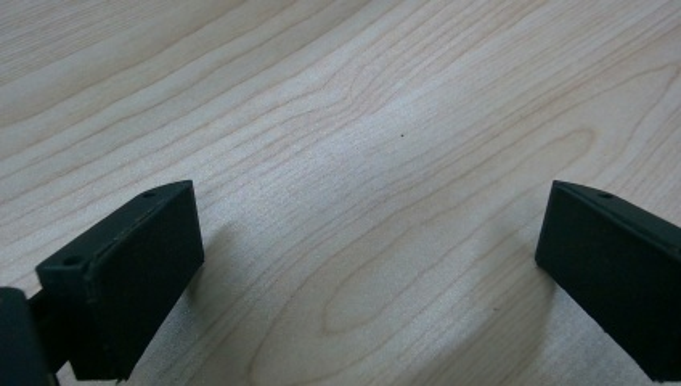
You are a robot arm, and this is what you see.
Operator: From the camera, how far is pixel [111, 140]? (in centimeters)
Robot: 10.3
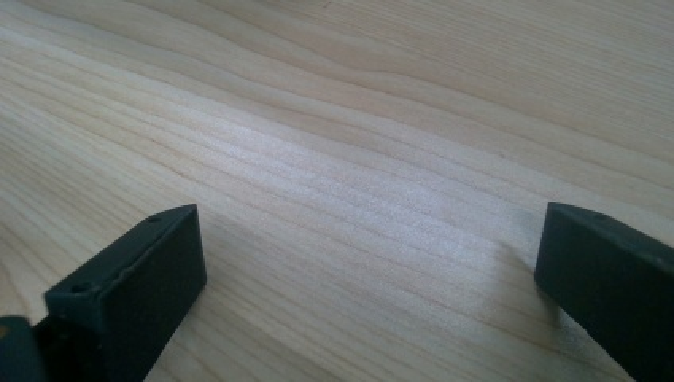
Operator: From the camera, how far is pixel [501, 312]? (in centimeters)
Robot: 9.9
